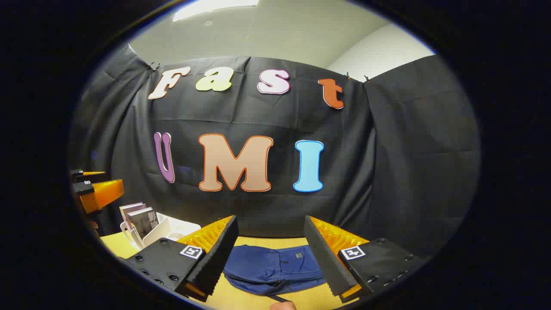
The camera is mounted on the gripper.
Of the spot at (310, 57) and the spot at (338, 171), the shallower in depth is the spot at (338, 171).
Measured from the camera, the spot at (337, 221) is 0.69 meters away.
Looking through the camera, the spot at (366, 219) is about 0.63 meters away.
